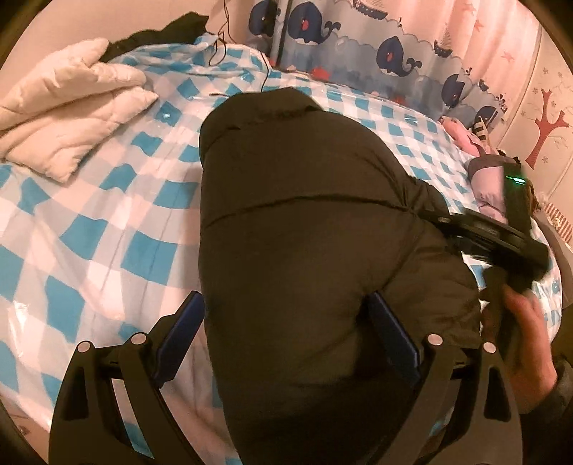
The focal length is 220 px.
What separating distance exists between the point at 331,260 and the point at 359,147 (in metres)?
0.099

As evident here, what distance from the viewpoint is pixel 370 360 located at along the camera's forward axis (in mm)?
92

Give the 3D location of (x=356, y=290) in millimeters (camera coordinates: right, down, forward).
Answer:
(38, 31, 109)

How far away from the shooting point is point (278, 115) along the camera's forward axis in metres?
0.193

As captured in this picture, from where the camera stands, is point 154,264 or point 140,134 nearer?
point 154,264

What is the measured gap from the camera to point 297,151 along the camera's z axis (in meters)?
0.155

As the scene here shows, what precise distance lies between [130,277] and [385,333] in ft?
0.759

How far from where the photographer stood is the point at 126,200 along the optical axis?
0.245 meters

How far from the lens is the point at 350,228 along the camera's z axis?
0.401 ft

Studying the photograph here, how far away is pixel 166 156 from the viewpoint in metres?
0.343

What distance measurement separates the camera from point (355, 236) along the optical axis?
0.396ft

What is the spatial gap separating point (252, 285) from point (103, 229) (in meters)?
0.227

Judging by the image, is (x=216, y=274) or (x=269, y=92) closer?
(x=216, y=274)

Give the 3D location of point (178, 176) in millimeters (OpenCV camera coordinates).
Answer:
(-172, -92, 322)

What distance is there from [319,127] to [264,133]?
4.8 cm

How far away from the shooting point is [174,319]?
81mm

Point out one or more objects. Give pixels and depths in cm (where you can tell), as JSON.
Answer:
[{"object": "whale-print curtain", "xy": [376, 46]}, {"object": "folded cream quilted garment", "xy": [67, 114]}, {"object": "dark olive puffer jacket", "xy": [304, 229], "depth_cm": 12.1}, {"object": "blue-and-white checked bed cover", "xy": [107, 221], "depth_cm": 21.1}]

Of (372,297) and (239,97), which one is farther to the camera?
(239,97)
